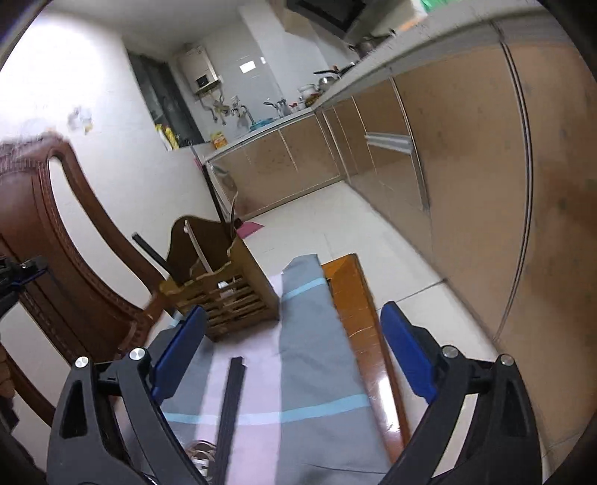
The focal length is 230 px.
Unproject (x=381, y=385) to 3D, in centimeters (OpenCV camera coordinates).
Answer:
(8.9, 14.8, 19.4)

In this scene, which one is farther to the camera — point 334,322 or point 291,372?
point 334,322

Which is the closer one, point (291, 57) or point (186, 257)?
point (186, 257)

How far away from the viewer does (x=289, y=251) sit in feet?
4.800

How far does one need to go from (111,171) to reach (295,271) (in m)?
1.076

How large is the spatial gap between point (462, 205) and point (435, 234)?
23.7 centimetres

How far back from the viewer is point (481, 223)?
0.397 m

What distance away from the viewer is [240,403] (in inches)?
9.33

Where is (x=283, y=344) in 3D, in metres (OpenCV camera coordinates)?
(-0.016, 0.140, 0.296)

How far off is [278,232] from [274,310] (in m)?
1.462

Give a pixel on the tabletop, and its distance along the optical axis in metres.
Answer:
(358, 321), 0.285 metres

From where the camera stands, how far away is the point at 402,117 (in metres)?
0.545

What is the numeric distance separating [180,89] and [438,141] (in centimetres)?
284.6

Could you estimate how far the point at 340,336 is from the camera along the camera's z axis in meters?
0.265

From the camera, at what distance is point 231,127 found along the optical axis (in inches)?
92.73

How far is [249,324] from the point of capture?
1.164 ft

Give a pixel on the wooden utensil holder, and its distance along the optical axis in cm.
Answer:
(231, 295), 32.1 cm

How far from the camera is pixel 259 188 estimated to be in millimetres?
2241

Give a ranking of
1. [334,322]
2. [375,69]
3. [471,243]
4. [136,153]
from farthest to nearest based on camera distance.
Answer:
[136,153], [375,69], [471,243], [334,322]
